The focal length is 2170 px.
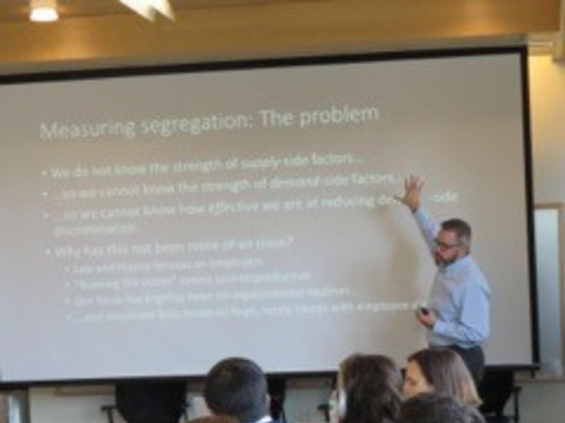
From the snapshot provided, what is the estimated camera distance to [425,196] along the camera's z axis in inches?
484

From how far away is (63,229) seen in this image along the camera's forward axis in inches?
508

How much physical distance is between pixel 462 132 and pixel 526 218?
60 centimetres

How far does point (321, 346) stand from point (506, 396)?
110cm

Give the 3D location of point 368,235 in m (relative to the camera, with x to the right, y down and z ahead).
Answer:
(0.49, 0.14, 12.43)

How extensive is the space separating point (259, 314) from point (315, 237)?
1.90ft

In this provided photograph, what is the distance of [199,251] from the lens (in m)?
12.7

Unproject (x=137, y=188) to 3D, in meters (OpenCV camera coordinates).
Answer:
(-0.86, -0.14, 12.77)

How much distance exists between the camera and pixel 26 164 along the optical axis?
42.3 ft

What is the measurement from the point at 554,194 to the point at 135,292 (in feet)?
8.30

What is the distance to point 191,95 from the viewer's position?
41.4ft

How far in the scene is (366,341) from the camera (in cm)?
1248

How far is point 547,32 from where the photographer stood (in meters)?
11.6

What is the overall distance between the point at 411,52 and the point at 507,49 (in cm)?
55

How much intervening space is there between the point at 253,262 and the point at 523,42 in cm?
202

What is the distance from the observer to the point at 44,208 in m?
12.9

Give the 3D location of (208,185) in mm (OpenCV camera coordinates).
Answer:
(-432, -149, 12656)

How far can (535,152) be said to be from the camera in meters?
12.7
